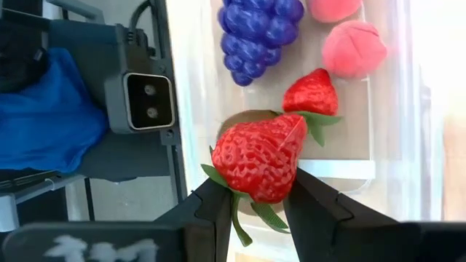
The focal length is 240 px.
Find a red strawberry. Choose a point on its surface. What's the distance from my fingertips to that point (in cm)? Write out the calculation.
Where the fingertips would meet: pixel (258, 173), depth: about 10.9 cm
Red strawberry: pixel (259, 145), depth: about 8.0 cm
Ahead = object depth - fingertip depth = 8.0 - 10.9 = -2.9 cm
Right of the fingertips: about -0.2 cm
Down from the fingertips: about -1.4 cm
Straight-line distance = sqrt(ahead^2 + right^2 + down^2) = sqrt((-2.9)^2 + (-0.2)^2 + (-1.4)^2) = 3.2 cm
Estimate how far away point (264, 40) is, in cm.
13.0
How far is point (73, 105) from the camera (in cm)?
56.6
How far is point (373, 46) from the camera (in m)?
0.116
